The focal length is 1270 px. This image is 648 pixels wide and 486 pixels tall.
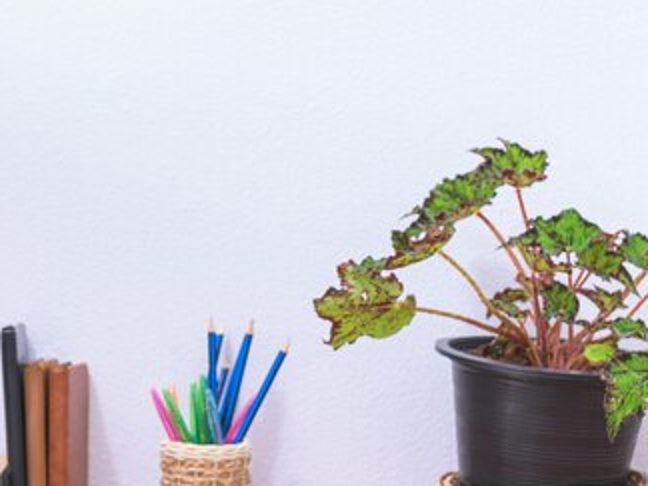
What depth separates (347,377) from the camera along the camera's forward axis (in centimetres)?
134

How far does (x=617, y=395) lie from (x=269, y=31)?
53 centimetres

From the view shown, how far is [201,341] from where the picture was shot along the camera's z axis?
1.32m

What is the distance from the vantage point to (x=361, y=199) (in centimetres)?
134

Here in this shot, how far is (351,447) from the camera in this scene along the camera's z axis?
4.38ft

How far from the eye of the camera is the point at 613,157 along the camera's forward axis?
1.37 metres

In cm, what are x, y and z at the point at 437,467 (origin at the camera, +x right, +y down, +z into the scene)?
(12, 23, 134)

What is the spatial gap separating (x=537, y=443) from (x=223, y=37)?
52cm

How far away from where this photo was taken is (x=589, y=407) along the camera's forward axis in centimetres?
114

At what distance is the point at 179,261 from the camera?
4.33 ft

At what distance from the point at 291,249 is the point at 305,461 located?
0.22 metres

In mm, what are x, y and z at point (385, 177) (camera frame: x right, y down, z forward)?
(63, -69, 1344)

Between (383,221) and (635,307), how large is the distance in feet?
0.88

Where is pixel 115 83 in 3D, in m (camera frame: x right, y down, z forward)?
(-0.22, -0.17, 1.32)

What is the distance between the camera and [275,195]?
52.4 inches

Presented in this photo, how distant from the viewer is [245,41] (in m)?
1.33

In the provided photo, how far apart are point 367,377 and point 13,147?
0.44 metres

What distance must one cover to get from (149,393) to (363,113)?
1.21 ft
